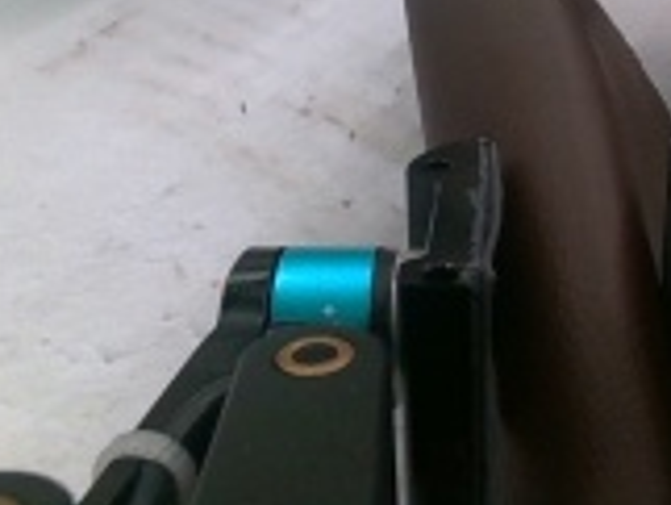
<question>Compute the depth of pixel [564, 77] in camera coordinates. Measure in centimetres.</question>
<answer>13.3 cm</answer>
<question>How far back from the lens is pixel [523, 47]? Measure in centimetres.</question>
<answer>14.4 cm</answer>
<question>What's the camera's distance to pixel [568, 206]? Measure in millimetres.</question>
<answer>109 mm</answer>
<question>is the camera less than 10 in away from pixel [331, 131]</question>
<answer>yep</answer>
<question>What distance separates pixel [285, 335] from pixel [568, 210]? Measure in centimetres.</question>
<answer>4.6 cm</answer>
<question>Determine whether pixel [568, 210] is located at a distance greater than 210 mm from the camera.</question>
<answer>nope</answer>
